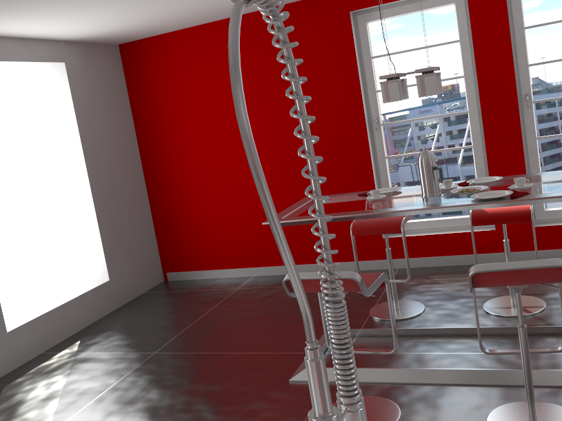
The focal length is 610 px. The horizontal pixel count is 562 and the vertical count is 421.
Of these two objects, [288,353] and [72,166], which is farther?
[72,166]

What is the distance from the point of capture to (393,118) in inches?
222

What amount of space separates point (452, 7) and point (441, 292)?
8.01ft

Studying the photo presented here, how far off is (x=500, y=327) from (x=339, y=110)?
2.56 m

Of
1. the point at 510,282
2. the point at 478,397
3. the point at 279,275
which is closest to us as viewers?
the point at 510,282

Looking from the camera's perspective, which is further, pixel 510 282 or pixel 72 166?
pixel 72 166

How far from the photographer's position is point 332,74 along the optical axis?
222 inches

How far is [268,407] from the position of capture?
3490 mm

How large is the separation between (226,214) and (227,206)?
3.5 inches

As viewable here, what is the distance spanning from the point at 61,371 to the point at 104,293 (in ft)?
4.40

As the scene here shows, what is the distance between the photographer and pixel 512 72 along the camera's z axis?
5094 millimetres

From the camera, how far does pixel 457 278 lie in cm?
523

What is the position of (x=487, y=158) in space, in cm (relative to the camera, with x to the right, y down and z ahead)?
(178, -45, 531)

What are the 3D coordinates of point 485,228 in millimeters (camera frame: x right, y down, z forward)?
(1830, 159, 5514)

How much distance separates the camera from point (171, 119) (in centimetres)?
633

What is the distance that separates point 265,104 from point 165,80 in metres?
1.14

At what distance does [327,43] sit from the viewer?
559cm

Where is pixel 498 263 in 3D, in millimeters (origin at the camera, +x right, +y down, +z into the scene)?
(908, 221, 2586)

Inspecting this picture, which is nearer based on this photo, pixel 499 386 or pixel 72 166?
pixel 499 386

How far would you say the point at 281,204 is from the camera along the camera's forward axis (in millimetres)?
6090

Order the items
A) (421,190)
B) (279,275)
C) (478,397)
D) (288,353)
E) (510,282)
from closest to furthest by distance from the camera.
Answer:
1. (510,282)
2. (478,397)
3. (421,190)
4. (288,353)
5. (279,275)

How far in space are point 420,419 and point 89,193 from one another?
152 inches

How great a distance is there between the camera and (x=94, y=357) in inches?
186
